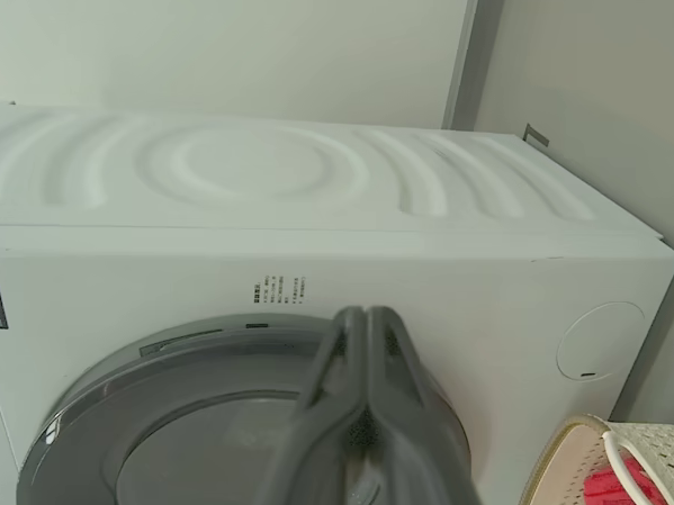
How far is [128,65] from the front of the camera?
0.994 m

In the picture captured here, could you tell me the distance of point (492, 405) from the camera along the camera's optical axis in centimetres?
56.3

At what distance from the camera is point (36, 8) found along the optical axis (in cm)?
92.1

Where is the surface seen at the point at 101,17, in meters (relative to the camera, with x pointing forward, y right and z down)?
(0.956, -0.380, -0.377)

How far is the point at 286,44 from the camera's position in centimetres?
101.4

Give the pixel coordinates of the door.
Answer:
(78, 456)

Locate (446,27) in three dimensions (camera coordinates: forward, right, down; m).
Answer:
(1.041, 0.194, -0.396)

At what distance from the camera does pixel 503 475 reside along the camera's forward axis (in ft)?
2.035

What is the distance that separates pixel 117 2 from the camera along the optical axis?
0.950m

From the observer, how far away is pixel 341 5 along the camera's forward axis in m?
1.000

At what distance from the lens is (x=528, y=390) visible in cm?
55.8
